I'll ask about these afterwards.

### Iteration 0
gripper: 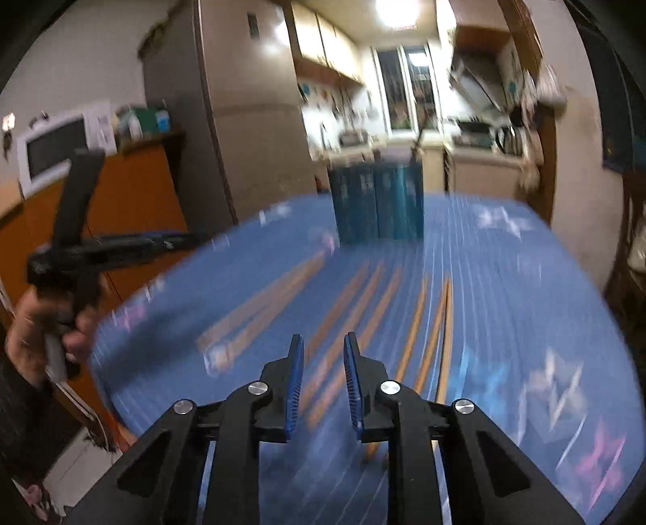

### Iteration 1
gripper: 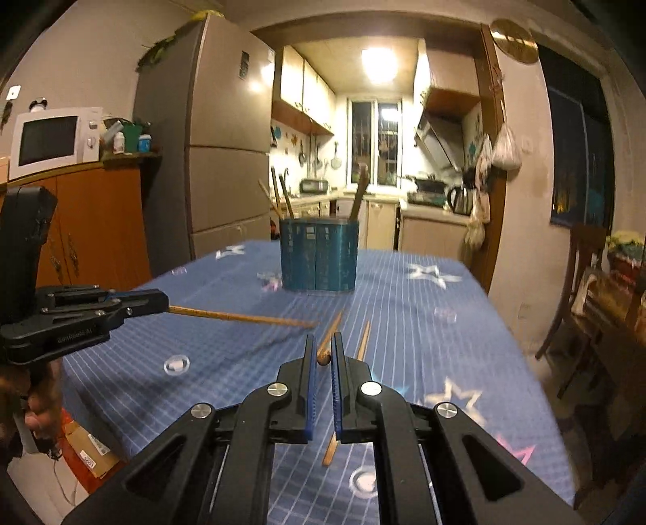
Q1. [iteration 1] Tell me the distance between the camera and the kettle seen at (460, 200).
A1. It's about 147.1 cm away.

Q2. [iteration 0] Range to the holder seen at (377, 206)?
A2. Close to 36.2 cm.

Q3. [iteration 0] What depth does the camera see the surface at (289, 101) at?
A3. 98.1 cm.

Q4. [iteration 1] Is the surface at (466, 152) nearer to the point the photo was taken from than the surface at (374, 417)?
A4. no

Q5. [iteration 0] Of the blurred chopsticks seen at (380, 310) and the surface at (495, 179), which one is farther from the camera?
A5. The surface at (495, 179) sits farther back.

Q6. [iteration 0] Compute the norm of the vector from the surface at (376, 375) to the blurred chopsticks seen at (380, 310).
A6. Around 17.6 cm, point to point.

